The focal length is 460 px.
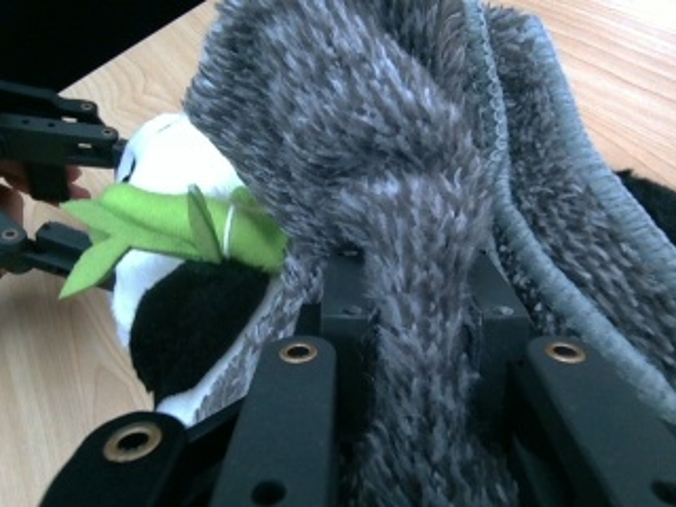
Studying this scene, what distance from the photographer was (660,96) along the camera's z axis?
24.6 centimetres

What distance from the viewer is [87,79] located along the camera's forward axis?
1.498ft

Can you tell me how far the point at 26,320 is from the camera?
11.65 inches

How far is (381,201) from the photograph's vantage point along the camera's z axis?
82 mm

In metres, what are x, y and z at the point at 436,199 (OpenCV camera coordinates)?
(0.017, -0.010, 0.080)

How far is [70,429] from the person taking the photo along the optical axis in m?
0.241

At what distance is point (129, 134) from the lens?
0.380 m

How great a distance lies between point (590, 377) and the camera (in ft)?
0.204

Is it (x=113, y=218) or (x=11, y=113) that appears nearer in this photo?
(x=113, y=218)

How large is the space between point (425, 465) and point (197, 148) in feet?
0.428

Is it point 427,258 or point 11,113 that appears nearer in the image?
point 427,258

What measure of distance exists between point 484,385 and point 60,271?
0.576 ft

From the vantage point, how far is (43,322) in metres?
0.291

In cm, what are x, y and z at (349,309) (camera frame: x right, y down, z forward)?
(0.2, 0.9, 7.7)

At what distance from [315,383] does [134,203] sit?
93mm

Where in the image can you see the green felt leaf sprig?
(167,235)

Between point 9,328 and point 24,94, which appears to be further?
point 9,328

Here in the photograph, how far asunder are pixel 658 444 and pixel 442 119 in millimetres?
58
